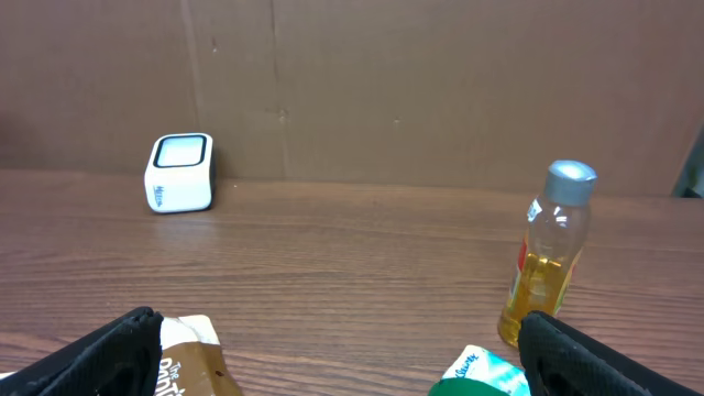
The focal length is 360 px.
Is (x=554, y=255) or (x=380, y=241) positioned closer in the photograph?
(x=554, y=255)

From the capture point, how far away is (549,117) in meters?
0.557

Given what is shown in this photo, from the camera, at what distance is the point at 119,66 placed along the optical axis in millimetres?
595

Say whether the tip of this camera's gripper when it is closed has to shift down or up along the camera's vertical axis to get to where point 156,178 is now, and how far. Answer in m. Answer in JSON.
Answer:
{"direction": "up", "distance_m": 0.060}

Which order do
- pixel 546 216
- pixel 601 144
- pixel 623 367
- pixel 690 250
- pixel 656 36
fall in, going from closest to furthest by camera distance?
pixel 623 367
pixel 546 216
pixel 690 250
pixel 656 36
pixel 601 144

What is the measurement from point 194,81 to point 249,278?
1.224ft

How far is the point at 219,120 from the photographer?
0.615 m

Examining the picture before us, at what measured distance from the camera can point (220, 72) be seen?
578mm

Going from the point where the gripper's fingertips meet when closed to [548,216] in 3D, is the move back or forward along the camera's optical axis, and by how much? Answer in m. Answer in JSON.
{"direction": "forward", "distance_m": 0.173}

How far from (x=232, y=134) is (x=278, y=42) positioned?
6.99 inches

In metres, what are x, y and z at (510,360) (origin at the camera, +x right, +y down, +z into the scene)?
(0.136, 0.137, 0.297)

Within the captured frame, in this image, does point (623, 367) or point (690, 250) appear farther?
point (690, 250)

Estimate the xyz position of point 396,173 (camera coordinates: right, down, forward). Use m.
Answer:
(0.083, -0.040, 0.620)

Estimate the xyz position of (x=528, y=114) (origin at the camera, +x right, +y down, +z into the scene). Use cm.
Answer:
(28.2, -12.8, 55.8)

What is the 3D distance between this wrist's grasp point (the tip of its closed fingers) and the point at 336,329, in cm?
24.9

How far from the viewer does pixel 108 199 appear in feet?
1.875

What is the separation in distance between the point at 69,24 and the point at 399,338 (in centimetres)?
69.2

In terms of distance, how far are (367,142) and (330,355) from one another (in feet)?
1.243

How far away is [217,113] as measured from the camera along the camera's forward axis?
0.610 m

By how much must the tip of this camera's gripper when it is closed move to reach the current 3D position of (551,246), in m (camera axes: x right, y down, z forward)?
(0.156, 0.004, 0.178)

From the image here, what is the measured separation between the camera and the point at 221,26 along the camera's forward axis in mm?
547

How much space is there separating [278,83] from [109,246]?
0.337 m

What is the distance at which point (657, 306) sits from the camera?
1.170ft

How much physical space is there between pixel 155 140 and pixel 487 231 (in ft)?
1.914

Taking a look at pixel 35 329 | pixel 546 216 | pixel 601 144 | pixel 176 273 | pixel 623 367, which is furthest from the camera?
pixel 601 144

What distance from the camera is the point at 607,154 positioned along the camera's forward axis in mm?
573
